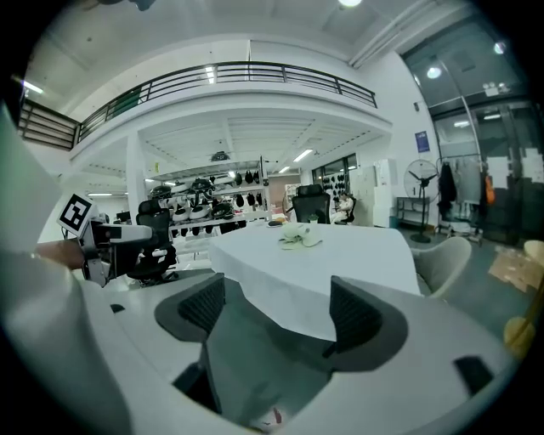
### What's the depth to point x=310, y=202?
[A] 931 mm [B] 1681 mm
B

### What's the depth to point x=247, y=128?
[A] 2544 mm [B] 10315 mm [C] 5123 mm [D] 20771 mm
A

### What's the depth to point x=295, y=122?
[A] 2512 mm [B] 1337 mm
A

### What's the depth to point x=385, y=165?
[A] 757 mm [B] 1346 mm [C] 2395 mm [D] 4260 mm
C

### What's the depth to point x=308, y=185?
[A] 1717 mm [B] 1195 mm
A

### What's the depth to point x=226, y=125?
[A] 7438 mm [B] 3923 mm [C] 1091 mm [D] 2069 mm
D

